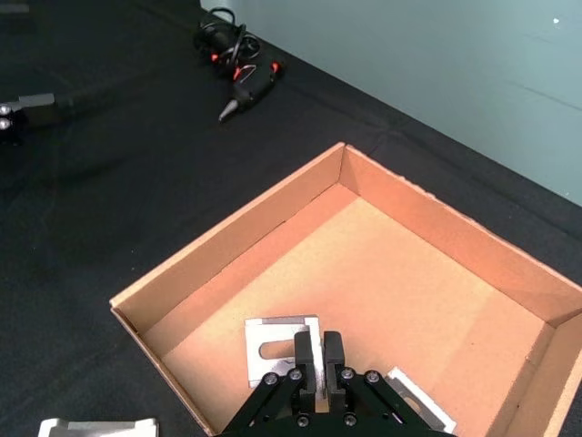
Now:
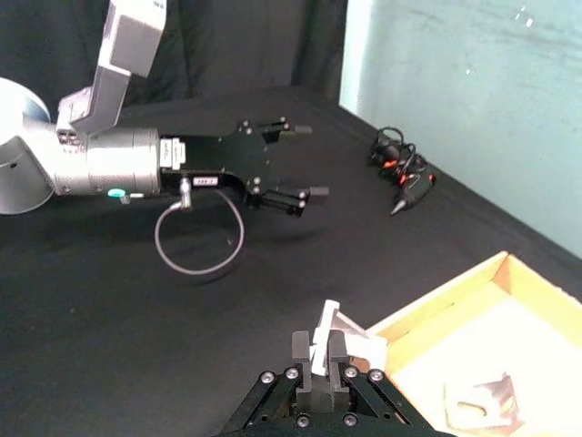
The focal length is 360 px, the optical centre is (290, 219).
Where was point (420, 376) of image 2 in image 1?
[227, 327]
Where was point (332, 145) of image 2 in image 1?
[159, 46]
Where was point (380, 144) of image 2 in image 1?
[204, 31]
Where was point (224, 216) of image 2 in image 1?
out of view
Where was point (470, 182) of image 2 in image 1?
[357, 75]
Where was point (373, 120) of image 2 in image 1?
[248, 19]
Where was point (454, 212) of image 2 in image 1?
[304, 106]
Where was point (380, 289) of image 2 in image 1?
[192, 221]
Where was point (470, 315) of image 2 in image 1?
[306, 231]
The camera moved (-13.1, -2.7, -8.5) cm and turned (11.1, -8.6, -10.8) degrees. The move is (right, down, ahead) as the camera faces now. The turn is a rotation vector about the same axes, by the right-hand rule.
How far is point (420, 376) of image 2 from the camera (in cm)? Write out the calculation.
In image 1: (227, 327)
Lens distortion: small
With the camera's turn undone = (227, 327) rotated by (-11.1, 8.6, 10.8) degrees = (252, 395)
Disparity in x = 252 - 420 = -168 px
Pixels from centre = 252 - 290 = -38 px
Depth = (focal length · move right - pixels from centre · move ahead) / disparity = (360 · (-13.1) - (-38) · (-8.5)) / (-168) = (-4716 - 323) / (-168) = -5039 / (-168) = 30.0 cm
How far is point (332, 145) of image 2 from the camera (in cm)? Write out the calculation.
In image 1: (159, 46)
Lens distortion: small
With the camera's turn undone = (159, 46) rotated by (-11.1, 8.6, 10.8) degrees = (249, 115)
Disparity in x = 249 - 332 = -83 px
Pixels from centre = 249 - 290 = -41 px
Depth = (focal length · move right - pixels from centre · move ahead) / disparity = (360 · (-13.1) - (-41) · (-8.5)) / (-83) = (-4716 - 348.5) / (-83) = -5064.5 / (-83) = 61.0 cm
